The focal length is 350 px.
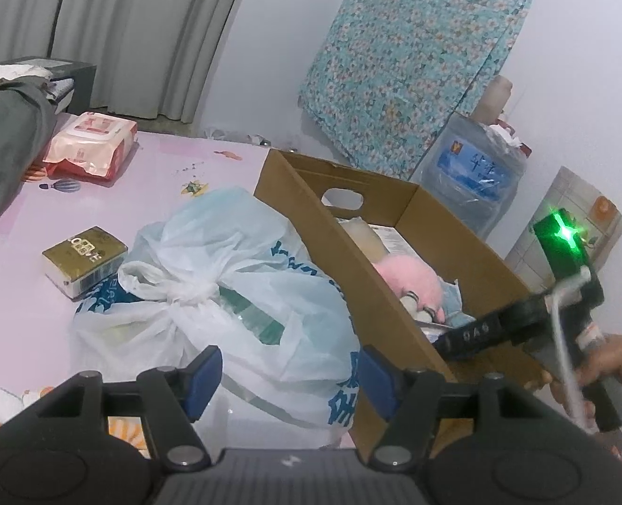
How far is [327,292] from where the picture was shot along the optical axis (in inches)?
9.77

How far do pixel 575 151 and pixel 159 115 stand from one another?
2409 millimetres

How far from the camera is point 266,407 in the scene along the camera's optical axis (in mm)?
193

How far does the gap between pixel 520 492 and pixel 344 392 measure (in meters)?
0.189

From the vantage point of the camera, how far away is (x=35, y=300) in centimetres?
23.7

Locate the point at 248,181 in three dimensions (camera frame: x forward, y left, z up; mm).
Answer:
(615, 111, 128)

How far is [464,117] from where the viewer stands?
862 mm

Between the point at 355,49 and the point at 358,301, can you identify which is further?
the point at 355,49

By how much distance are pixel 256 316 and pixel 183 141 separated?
57.8cm

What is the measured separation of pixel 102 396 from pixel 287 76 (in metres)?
2.254

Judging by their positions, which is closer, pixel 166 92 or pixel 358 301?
pixel 358 301

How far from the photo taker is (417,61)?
4.248 ft

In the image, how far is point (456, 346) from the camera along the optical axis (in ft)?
0.796

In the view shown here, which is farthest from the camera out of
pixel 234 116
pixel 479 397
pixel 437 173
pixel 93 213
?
pixel 234 116

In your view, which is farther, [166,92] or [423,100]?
[166,92]

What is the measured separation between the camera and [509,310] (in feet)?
0.733

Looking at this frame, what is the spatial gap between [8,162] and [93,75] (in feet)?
5.312

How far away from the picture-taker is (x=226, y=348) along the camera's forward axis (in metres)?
0.197

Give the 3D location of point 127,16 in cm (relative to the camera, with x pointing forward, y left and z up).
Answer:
(161.3, 110.9, 151.2)

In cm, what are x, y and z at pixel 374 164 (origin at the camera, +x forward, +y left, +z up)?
(150.1, -28.1, 38.6)

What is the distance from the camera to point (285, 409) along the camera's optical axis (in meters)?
0.195

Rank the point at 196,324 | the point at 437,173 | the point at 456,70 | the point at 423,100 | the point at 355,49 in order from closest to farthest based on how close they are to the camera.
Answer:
1. the point at 196,324
2. the point at 437,173
3. the point at 456,70
4. the point at 423,100
5. the point at 355,49

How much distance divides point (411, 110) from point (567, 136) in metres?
0.671
